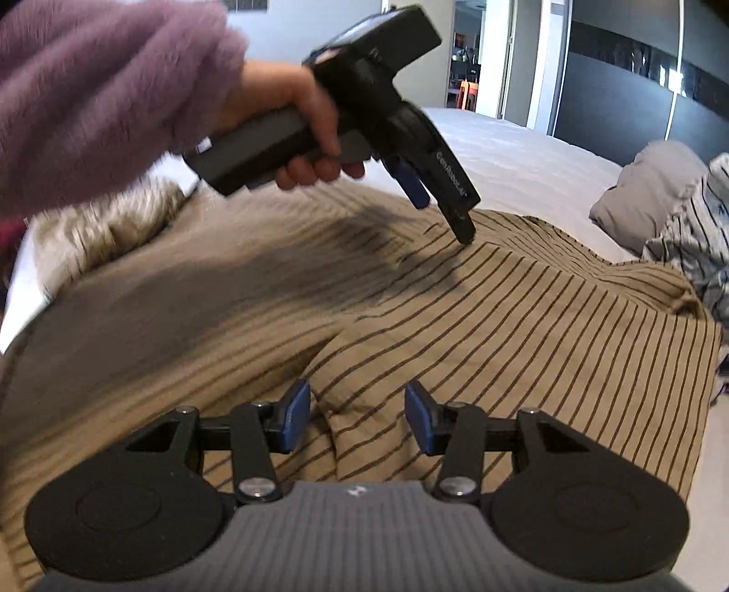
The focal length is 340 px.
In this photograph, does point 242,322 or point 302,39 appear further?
point 302,39

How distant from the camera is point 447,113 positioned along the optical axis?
1.188m

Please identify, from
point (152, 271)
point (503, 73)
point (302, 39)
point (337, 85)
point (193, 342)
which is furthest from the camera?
point (503, 73)

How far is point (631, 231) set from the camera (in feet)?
1.327

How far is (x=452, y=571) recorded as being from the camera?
36 millimetres

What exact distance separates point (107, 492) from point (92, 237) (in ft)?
1.166

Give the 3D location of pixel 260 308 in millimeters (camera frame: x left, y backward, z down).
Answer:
(74, -247, 2)

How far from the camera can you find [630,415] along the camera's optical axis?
0.168m

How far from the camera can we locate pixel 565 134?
71.56 inches

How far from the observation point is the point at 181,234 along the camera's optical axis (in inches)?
13.70

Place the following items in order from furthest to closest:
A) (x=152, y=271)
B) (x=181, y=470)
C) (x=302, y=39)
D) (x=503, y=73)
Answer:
(x=503, y=73) → (x=302, y=39) → (x=152, y=271) → (x=181, y=470)

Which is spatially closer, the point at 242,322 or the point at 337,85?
the point at 337,85

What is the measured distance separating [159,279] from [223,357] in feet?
0.443

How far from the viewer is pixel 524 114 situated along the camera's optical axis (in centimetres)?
302.6

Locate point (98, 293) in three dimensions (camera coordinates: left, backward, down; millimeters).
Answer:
(253, -259, -12)

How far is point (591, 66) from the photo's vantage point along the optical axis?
141.7 cm

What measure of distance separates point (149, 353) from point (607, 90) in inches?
99.81

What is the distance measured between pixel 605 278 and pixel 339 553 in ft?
1.263

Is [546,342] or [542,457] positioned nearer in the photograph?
[542,457]

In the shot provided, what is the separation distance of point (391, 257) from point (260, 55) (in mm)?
1715

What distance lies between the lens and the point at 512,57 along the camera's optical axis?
2.596 meters

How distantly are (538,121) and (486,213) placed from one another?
221.3cm

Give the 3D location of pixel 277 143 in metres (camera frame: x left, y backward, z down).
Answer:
(0.047, -0.175, -0.092)
